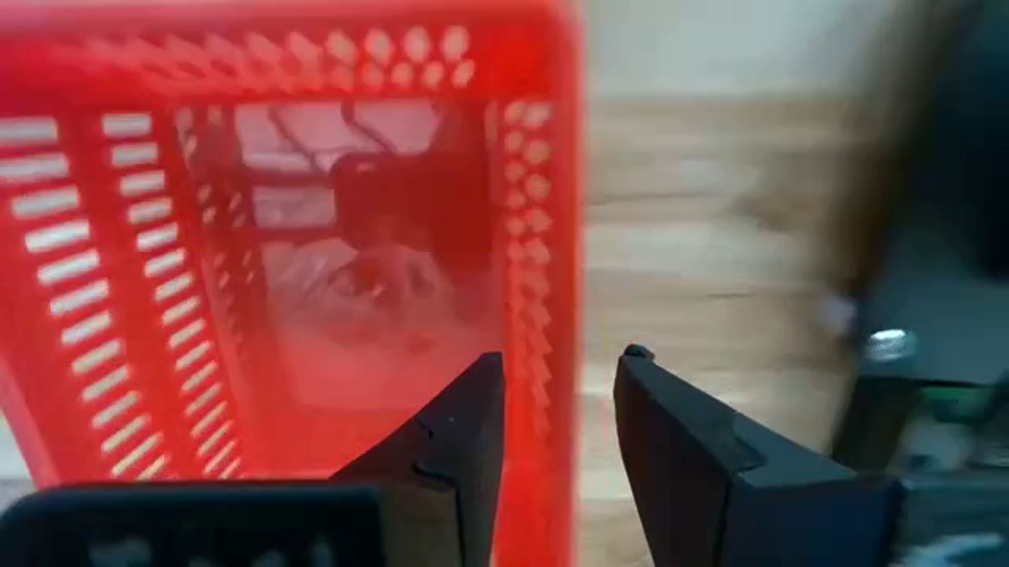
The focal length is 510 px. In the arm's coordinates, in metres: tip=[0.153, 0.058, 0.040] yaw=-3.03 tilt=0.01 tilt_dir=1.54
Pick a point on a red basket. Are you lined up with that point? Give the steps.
Red basket: pixel (289, 164)
Going straight down, the gripper lands at: (566, 364)
Gap right in the picture ≈ -0.076 m
Gap up in the picture ≈ 0.036 m
Picture right, in the arm's axes = (cos(yaw), sin(yaw)) = (cos(-3.03), sin(-3.03)) = (-0.994, -0.111)
Picture up, in the arm's axes = (-sin(yaw), cos(yaw)) = (0.111, -0.994)
Move = gap right * picture right + gap up * picture up = -0.076 * (-0.994, -0.111) + 0.036 * (0.111, -0.994) = (0.080, -0.027) m
New position = tip + move = (0.153, 0.058) + (0.080, -0.027) = (0.233, 0.031) m
Length of the move = sqrt(0.080^2 + (-0.027)^2) = 0.084 m
Lined up (within 0.02 m)? 0.084 >= 0.02, so no
